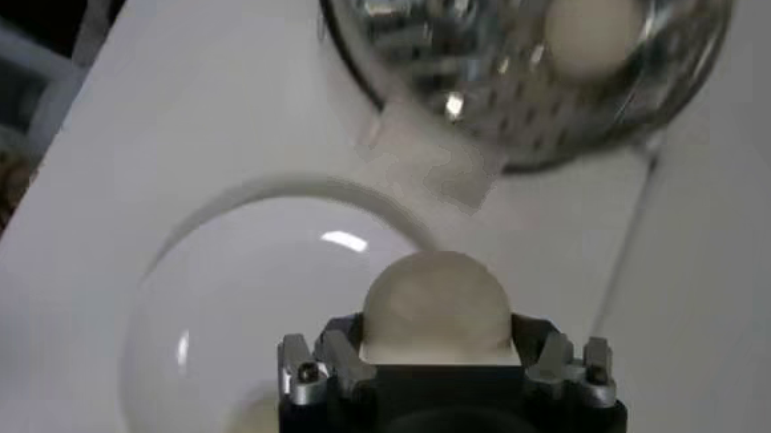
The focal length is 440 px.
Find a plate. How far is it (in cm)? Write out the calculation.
Position in the image: (274, 268)
Edges: (129, 425), (338, 202)
Apparent span = sqrt((338 - 129)**2 + (425 - 202)**2) = 306 px
Real span ~ 27.9 cm
Distance = focal length * real span / apparent span = 440 * 27.9 / 306 = 40.1 cm
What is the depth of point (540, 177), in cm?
50.4
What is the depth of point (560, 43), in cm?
33.0
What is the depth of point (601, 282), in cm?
52.2
